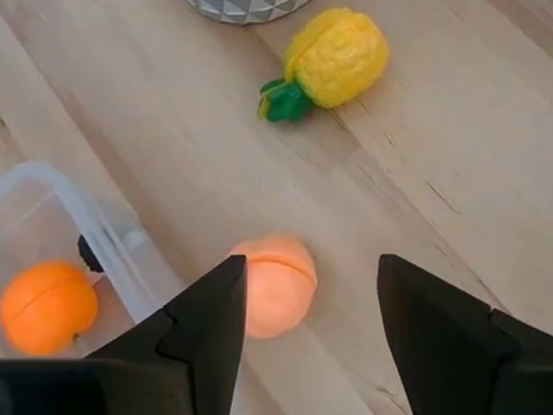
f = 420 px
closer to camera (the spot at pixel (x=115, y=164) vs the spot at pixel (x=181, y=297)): The spot at pixel (x=181, y=297)
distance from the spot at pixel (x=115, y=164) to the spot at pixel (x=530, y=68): 10.6 in
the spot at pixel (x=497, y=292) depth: 8.9 in
